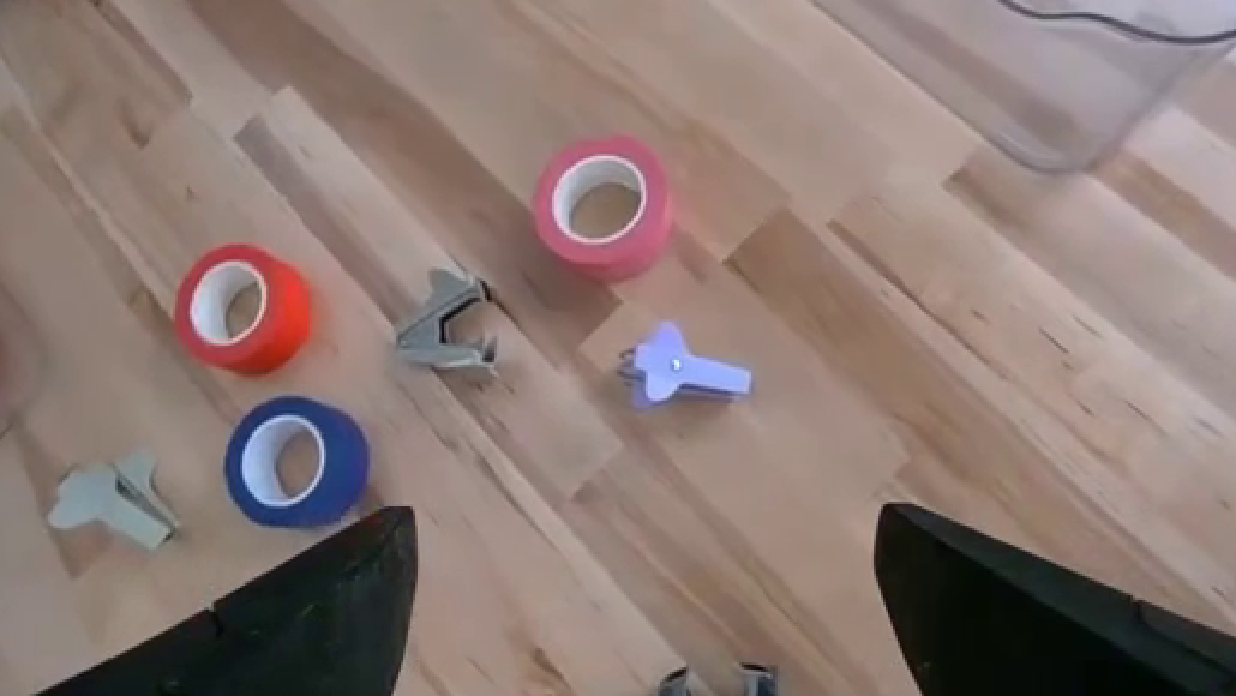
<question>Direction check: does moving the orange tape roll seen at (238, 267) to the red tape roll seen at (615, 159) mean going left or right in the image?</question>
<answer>right</answer>
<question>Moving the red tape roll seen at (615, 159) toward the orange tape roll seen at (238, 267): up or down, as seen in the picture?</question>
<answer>down</answer>
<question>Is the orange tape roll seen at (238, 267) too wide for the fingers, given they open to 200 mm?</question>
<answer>nope</answer>
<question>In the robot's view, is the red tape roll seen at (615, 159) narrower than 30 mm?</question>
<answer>nope</answer>
